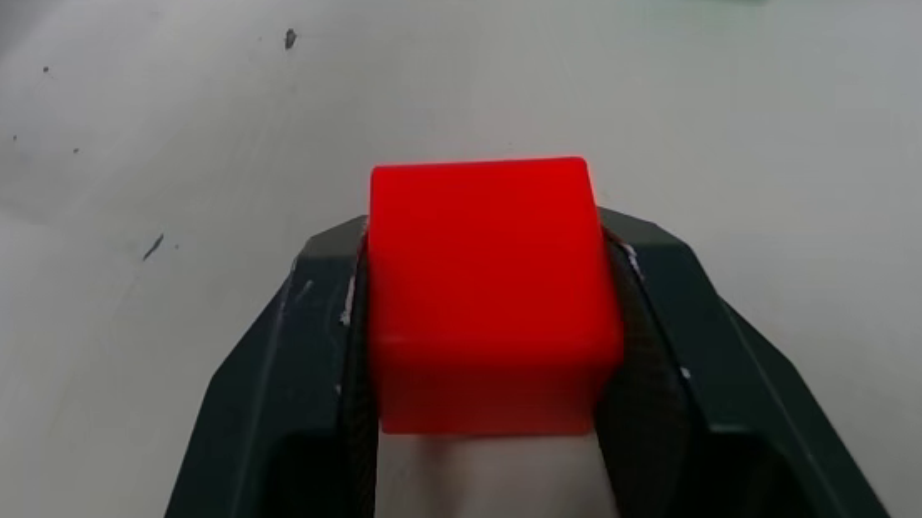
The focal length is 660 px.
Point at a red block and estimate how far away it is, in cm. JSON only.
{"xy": [494, 303], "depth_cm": 7.5}
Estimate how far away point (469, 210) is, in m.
0.083
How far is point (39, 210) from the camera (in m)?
0.147
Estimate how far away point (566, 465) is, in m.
0.089
